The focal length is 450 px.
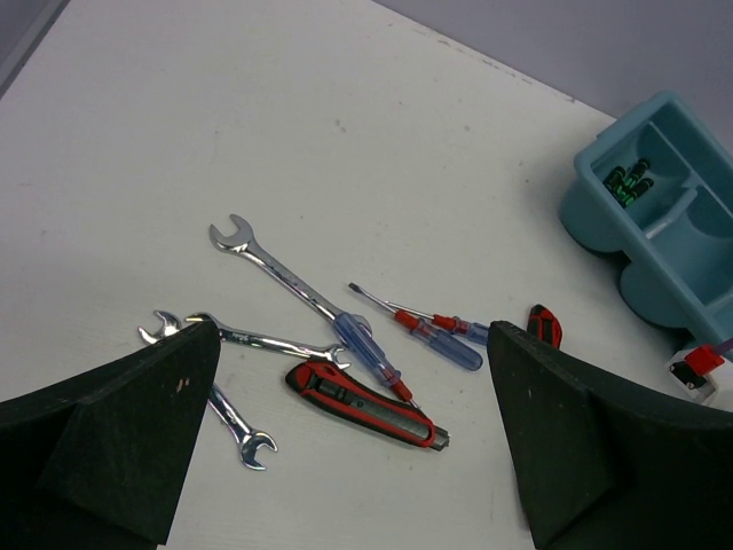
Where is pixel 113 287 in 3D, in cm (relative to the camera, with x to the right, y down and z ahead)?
(-21.3, 0.5, 36.9)

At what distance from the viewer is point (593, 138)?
0.691 metres

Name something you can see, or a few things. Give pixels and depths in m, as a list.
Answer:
- knife [367,401]: 0.392 m

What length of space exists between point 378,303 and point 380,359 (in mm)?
59

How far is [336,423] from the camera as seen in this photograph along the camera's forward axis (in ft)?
1.294

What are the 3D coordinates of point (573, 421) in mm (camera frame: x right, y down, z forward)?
(40, 28, 88)

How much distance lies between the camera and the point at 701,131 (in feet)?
2.089

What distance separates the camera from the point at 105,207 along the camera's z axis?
1.279 feet

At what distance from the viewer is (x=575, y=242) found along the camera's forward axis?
589mm

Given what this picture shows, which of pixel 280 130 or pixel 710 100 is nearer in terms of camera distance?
pixel 280 130

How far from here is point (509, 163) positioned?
1.965 ft

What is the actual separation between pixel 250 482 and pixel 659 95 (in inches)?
28.28

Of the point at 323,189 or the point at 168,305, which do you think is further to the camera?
the point at 323,189

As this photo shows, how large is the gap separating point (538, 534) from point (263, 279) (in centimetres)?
34.7

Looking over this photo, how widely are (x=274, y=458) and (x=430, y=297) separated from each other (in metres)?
0.222

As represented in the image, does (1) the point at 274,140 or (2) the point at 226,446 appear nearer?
(2) the point at 226,446

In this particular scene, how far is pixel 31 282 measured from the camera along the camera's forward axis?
0.348m

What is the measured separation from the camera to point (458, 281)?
49.8cm
